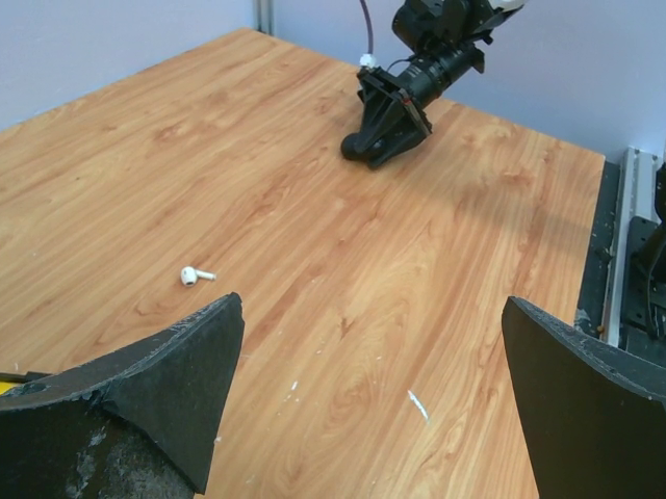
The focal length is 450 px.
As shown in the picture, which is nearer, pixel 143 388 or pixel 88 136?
pixel 143 388

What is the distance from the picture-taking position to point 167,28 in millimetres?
740

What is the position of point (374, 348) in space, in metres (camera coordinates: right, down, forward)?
(0.038, 0.091, 0.410)

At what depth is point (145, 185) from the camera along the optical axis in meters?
0.543

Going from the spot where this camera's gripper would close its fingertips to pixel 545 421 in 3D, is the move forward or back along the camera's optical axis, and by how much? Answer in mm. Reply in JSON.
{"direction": "back", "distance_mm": 42}

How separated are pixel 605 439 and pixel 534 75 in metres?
0.776

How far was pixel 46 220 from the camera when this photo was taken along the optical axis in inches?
19.37

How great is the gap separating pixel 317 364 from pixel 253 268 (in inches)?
4.99

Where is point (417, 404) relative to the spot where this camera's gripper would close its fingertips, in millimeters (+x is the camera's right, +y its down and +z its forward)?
(59, 113, 226)

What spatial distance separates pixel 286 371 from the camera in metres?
0.390

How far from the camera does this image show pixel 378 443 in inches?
13.80

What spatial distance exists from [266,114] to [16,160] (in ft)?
1.013

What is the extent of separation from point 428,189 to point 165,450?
20.68 inches

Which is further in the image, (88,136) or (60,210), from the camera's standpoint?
(88,136)

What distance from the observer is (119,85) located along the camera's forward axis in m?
0.692

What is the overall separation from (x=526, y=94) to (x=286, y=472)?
0.701 meters

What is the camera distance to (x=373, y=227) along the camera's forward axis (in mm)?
524

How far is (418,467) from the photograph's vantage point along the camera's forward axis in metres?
0.339

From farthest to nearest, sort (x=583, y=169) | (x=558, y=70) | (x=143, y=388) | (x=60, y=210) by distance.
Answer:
(x=558, y=70) > (x=583, y=169) > (x=60, y=210) > (x=143, y=388)

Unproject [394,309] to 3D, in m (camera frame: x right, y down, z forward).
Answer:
(0.062, 0.059, 0.443)

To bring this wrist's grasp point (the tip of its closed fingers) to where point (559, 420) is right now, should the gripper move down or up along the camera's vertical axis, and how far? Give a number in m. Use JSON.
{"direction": "down", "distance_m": 0.021}

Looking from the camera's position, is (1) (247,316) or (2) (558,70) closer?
(1) (247,316)

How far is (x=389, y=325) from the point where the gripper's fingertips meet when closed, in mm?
289

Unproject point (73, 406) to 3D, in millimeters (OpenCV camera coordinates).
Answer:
(-38, 23, 69)

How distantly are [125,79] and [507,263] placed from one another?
2.013 feet

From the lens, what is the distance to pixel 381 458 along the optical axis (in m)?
0.342

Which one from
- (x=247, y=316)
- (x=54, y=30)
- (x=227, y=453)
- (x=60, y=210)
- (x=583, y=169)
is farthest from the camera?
(x=583, y=169)
